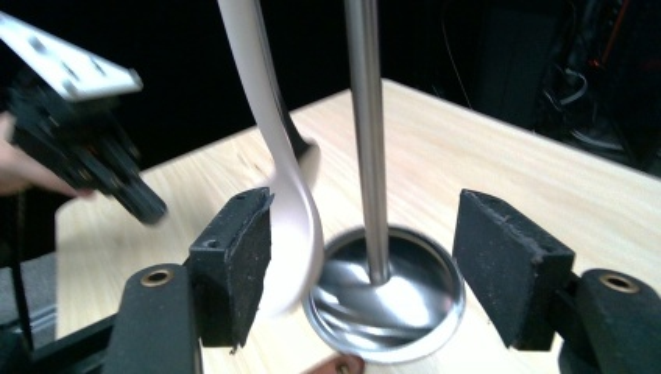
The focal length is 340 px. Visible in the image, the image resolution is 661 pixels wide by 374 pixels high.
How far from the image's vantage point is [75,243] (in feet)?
1.365

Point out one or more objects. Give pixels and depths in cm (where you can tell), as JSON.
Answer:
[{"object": "pale spoon", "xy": [287, 204]}, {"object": "pole", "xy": [367, 117], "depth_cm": 20.2}]

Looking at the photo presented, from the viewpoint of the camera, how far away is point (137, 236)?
1.351ft

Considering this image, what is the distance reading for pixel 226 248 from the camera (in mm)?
67

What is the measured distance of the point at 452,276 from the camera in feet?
1.019

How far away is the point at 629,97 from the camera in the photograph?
53.68 inches

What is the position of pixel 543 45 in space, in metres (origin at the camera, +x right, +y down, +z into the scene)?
(0.710, -0.470, 1.120)

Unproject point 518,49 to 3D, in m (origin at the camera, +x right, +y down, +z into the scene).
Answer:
(0.660, -0.484, 1.180)

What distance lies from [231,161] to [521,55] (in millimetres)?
1141

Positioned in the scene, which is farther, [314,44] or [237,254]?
[314,44]

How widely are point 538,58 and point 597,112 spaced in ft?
2.161

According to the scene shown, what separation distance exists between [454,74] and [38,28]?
1350 mm

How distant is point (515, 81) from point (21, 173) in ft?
4.594

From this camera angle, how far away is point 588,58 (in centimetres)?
136.0

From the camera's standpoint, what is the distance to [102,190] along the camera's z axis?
285 millimetres

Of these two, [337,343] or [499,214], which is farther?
[337,343]

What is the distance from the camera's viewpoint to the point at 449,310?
0.285 m

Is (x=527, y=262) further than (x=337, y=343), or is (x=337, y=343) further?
(x=337, y=343)
